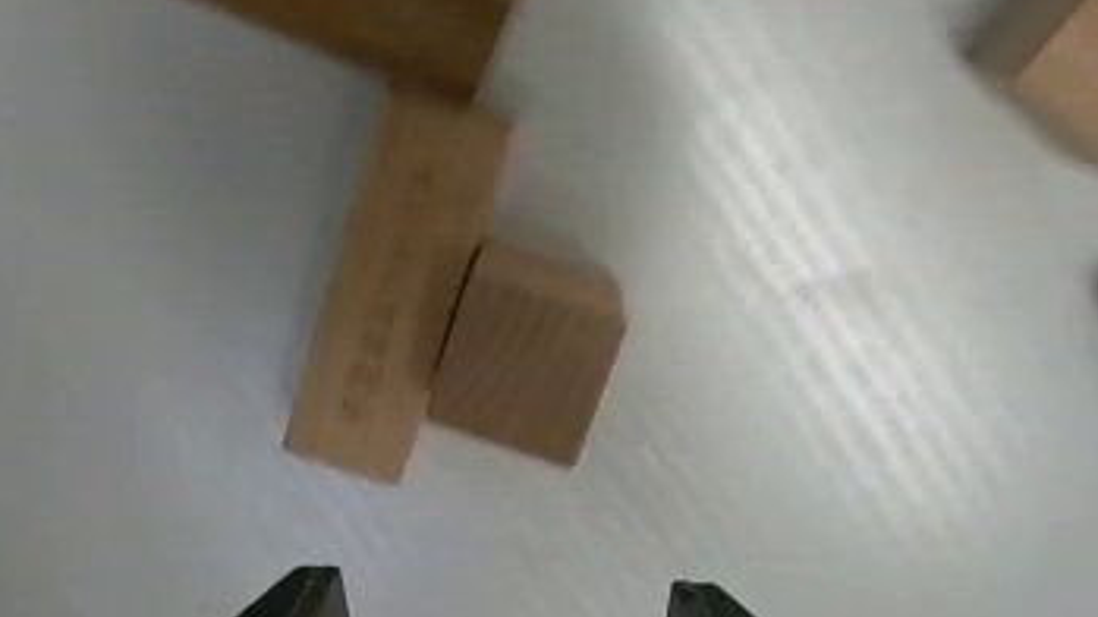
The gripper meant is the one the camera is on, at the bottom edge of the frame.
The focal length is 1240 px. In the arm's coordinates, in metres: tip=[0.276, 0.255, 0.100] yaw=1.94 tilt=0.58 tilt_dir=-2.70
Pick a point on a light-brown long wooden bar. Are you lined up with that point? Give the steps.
Light-brown long wooden bar: pixel (397, 284)
Where the gripper would land: (518, 429)
Offset right in the image ≈ -0.024 m
Offset up in the image ≈ 0.024 m
Image right, in the arm's axes = (cos(yaw), sin(yaw)) = (cos(1.94), sin(1.94)) = (-0.361, 0.933)
Image up, in the arm's axes = (-sin(yaw), cos(yaw)) = (-0.933, -0.361)
Move = offset right × image right + offset up × image up = -0.024 × (-0.361, 0.933) + 0.024 × (-0.933, -0.361) = (-0.014, -0.031) m
Goal = tip + move = (0.276, 0.255) + (-0.014, -0.031) = (0.262, 0.224) m
Length of the move = √((-0.014)² + (-0.031)²) = 0.034 m
Lined up (within 0.02 m)? 0.034 ≥ 0.02, so no
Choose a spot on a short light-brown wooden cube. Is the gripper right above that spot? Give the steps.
Short light-brown wooden cube: pixel (526, 347)
Where the gripper would land: (518, 429)
Offset right in the image ≈ 0.002 m
Offset up in the image ≈ 0.015 m
Image right, in the arm's axes = (cos(yaw), sin(yaw)) = (cos(1.94), sin(1.94)) = (-0.361, 0.933)
Image up, in the arm's axes = (-sin(yaw), cos(yaw)) = (-0.933, -0.361)
Move = offset right × image right + offset up × image up = 0.002 × (-0.361, 0.933) + 0.015 × (-0.933, -0.361) = (-0.015, -0.004) m
Goal = tip + move = (0.276, 0.255) + (-0.015, -0.004) = (0.261, 0.251) m
Length of the move = √((-0.015)² + (-0.004)²) = 0.016 m
Lined up (within 0.02 m)? 0.016 < 0.02, so yes
